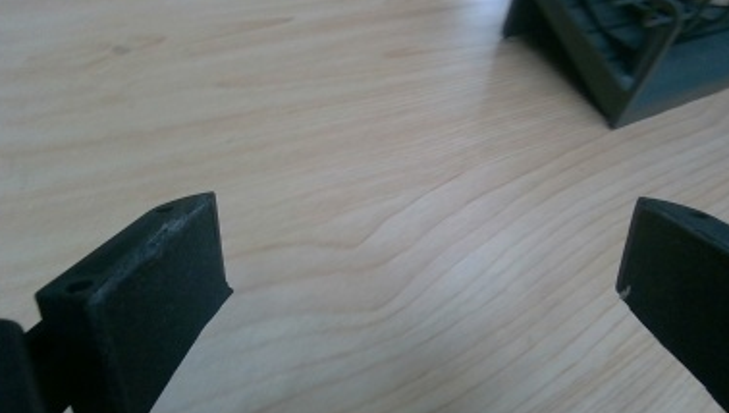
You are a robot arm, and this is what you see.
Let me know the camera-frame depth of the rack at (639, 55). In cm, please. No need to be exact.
Approximately 19 centimetres.
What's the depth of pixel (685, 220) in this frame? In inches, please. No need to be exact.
Somewhere near 3 inches.
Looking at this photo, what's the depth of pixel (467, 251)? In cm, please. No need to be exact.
The depth is 15 centimetres.
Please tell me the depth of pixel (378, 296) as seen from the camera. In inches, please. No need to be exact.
The camera is 6 inches from pixel (378, 296).
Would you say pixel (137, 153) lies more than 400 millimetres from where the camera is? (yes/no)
no
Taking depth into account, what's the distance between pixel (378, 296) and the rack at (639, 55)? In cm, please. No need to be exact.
Just about 17 centimetres.
